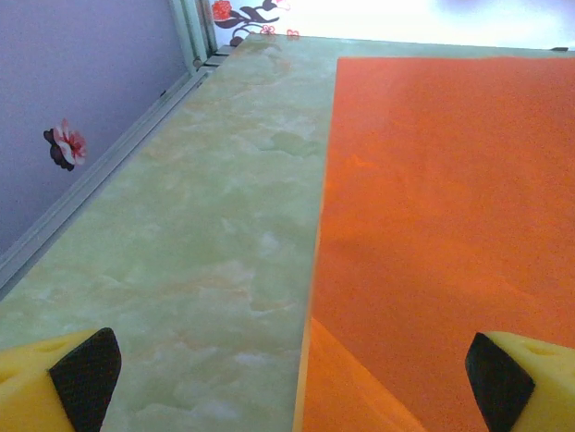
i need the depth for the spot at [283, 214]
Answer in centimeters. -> 23.4 cm
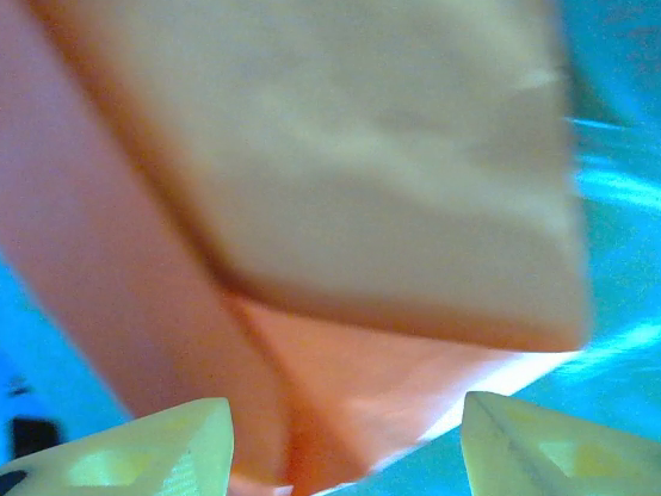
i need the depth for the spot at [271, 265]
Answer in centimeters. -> 22.4 cm
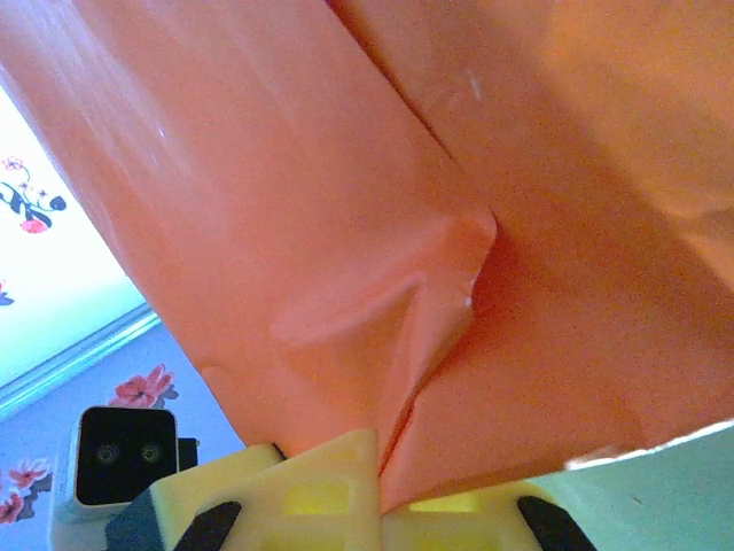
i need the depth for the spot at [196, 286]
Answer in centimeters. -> 15.0 cm
